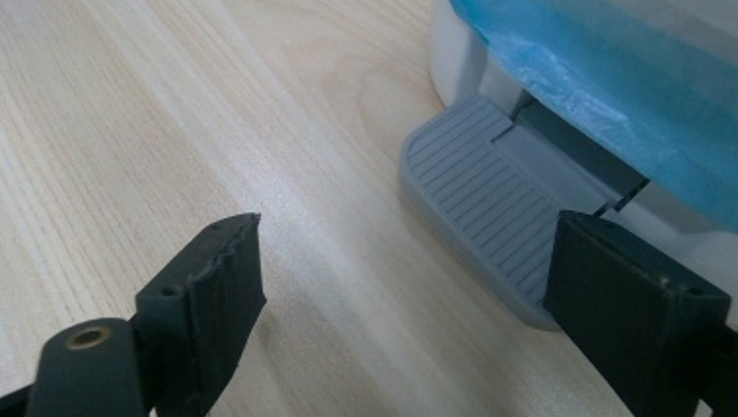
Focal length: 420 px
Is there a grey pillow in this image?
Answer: no
Quick one: depth of the point at <376, 384> in millimetres?
Answer: about 103 mm
Where in the image can you see a grey ribbed pedal?
Answer: <483, 199>
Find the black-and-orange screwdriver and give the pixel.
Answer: This photo doesn't show any black-and-orange screwdriver.
Please report the distance between the lens and the point at <666, 361>. [millimetres]
Answer: about 63 mm
